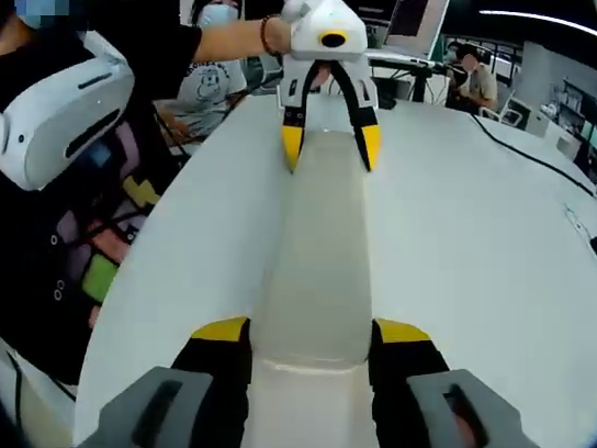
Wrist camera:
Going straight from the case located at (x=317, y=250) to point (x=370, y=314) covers 48mm.
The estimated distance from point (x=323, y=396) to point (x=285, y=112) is 242mm.
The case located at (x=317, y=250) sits 133mm from the camera.
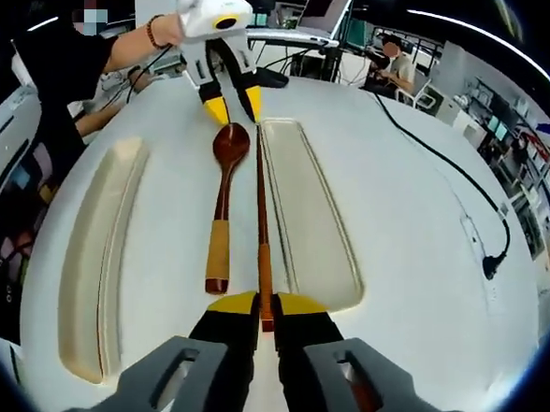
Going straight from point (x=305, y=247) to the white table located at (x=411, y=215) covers 139mm.
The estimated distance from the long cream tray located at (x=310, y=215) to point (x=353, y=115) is 264mm.
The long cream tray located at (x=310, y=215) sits 169mm from the camera.
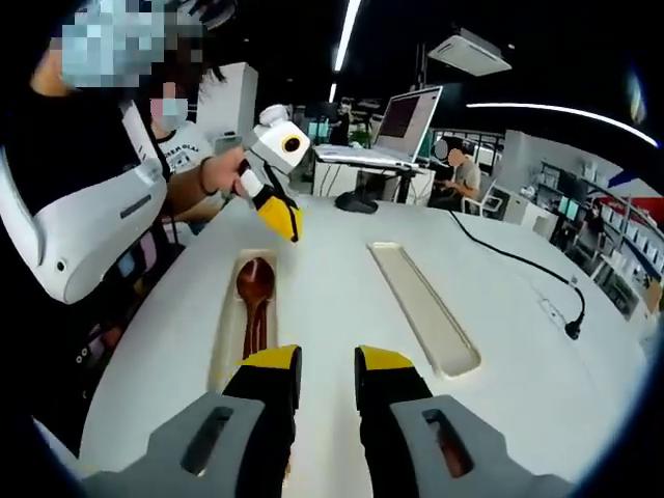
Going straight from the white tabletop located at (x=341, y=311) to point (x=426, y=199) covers 2036mm.
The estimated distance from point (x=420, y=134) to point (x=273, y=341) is 584mm.
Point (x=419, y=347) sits 185mm from the camera.
